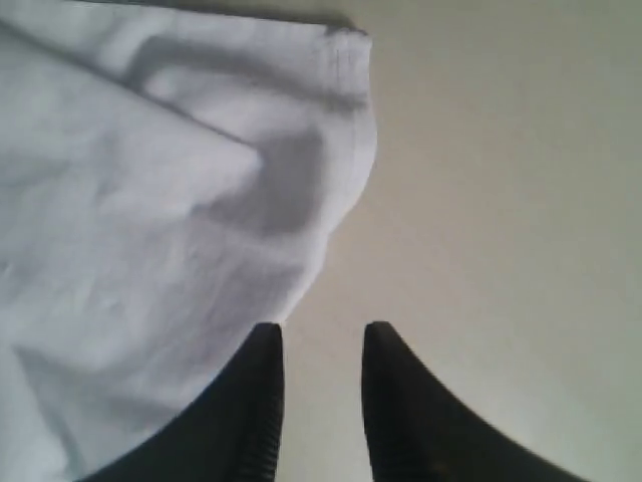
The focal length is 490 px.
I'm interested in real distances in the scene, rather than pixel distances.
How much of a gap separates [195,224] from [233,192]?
0.078 ft

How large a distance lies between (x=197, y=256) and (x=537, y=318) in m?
0.222

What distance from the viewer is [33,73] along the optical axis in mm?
207

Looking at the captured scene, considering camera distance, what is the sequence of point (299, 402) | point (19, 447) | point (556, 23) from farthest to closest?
point (556, 23), point (299, 402), point (19, 447)

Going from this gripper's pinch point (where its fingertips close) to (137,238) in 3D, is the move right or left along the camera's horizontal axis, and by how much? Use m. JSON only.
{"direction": "left", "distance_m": 0.083}

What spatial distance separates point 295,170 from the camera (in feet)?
0.829

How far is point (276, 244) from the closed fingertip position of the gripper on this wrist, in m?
0.134

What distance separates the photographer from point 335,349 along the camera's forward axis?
26.6cm

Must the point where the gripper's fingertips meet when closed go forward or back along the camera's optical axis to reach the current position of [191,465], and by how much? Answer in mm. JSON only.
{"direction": "back", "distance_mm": 57}

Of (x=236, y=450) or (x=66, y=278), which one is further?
(x=66, y=278)

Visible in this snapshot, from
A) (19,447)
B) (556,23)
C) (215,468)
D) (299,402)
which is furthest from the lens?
(556,23)

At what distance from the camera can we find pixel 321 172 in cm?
25.8

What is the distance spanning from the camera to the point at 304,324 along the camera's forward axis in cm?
25.8

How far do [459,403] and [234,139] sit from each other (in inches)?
7.28

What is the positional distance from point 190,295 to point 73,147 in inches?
3.25

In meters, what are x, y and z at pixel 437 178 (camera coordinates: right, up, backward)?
(0.069, 0.025, -0.288)

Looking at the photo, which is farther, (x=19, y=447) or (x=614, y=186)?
(x=614, y=186)

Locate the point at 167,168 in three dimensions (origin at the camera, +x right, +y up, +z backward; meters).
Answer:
(-0.070, 0.024, -0.228)

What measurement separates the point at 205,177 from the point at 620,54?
0.994ft

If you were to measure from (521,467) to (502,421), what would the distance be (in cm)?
28.0

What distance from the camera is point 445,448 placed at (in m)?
0.069

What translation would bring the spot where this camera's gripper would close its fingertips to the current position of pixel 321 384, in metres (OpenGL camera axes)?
(-0.001, -0.053, -0.143)

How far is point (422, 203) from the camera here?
0.285 m

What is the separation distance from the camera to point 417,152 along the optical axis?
0.282 m

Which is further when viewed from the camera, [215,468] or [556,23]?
[556,23]

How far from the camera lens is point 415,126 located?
0.922ft

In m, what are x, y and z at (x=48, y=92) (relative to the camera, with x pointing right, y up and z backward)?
(-0.113, 0.054, -0.209)
